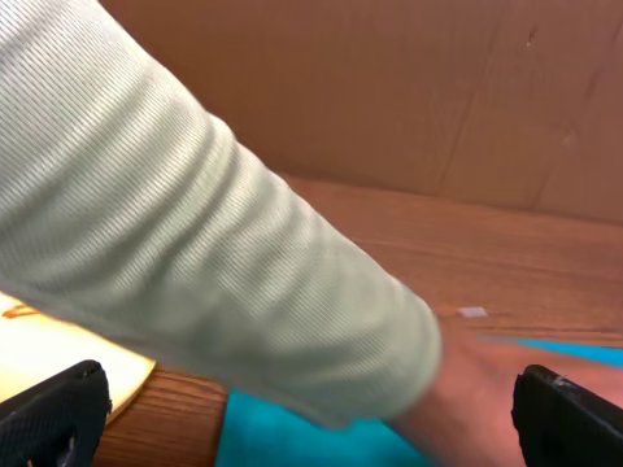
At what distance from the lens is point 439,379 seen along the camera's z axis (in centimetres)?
18.4

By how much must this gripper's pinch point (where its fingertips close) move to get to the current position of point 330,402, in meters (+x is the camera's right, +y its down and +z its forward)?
(0.009, 0.038, 0.084)

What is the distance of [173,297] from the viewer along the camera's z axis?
14.6 centimetres

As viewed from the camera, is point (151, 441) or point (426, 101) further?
point (426, 101)

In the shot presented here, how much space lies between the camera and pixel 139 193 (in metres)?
0.133

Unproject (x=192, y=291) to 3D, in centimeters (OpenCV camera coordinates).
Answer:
(-4.1, 2.0, 14.6)

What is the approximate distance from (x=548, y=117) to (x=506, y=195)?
0.385ft

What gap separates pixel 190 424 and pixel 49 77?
214 millimetres

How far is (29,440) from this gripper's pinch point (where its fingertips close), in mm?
53

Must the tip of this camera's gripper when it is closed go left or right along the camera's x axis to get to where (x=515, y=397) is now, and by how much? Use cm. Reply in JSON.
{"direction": "right", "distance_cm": 4.8}

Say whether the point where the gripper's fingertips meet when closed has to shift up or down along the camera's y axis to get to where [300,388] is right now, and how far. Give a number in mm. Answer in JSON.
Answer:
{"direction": "down", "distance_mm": 30}

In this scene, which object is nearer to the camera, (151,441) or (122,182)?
(122,182)

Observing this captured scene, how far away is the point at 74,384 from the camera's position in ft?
0.271

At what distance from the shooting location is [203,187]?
0.467ft

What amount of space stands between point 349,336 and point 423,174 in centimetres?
47.6

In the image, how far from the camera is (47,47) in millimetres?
121

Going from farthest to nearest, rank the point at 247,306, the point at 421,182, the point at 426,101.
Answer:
the point at 421,182 > the point at 426,101 > the point at 247,306

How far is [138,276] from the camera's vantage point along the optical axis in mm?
139

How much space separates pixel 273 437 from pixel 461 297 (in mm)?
235

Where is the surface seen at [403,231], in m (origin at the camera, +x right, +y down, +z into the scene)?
(0.111, -0.002, 0.511)

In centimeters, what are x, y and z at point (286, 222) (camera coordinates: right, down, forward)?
(-0.9, -0.4, 15.9)

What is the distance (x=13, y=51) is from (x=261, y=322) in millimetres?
112

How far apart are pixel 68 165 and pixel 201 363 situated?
8.8cm

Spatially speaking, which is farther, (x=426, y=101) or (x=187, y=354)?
(x=426, y=101)

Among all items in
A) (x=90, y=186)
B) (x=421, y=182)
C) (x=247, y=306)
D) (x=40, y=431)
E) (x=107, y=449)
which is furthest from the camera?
(x=421, y=182)

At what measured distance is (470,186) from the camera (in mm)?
603

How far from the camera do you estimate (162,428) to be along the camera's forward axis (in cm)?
25.5
